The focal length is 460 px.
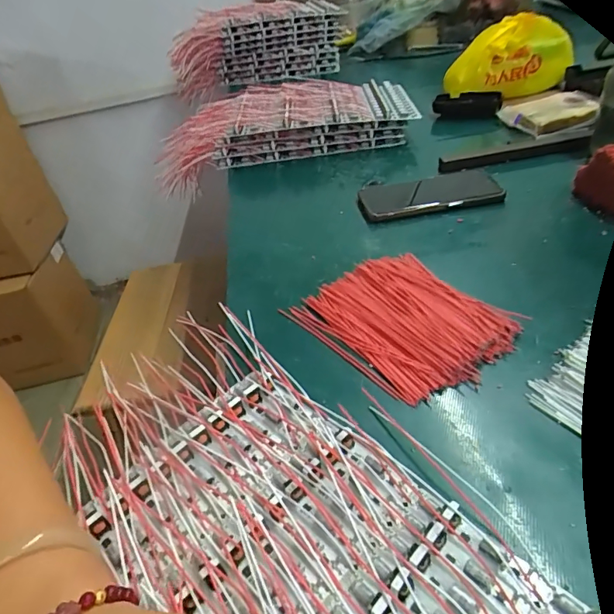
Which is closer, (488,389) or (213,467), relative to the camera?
(213,467)

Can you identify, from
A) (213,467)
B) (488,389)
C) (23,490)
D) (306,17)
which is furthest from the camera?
(306,17)

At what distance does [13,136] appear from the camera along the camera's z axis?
4.204ft

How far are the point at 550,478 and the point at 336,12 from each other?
110.2 cm

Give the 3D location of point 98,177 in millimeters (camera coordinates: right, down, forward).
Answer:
(-637, -393, 1404)

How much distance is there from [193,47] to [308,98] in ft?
1.774

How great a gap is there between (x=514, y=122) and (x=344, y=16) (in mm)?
589

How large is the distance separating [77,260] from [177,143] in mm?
1060

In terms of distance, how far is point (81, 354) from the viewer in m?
1.342

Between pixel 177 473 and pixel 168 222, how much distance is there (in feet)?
4.296

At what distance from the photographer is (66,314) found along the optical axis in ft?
4.460

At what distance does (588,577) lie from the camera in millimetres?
228

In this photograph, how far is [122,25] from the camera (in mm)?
1291

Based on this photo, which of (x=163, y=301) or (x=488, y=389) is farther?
(x=163, y=301)

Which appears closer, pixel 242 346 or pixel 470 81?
pixel 242 346

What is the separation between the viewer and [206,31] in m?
1.047

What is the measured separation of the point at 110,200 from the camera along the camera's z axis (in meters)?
1.452

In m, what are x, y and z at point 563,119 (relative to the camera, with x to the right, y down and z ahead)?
(0.355, -0.260, 0.628)

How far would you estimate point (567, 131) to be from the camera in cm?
58.6

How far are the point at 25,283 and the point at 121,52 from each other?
71.9cm

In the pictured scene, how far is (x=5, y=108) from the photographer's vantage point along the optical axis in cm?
126.7

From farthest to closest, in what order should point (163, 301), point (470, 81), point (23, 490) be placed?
point (163, 301), point (470, 81), point (23, 490)

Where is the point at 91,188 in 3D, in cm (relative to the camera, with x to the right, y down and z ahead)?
(-67.0, -36.7, 142.9)
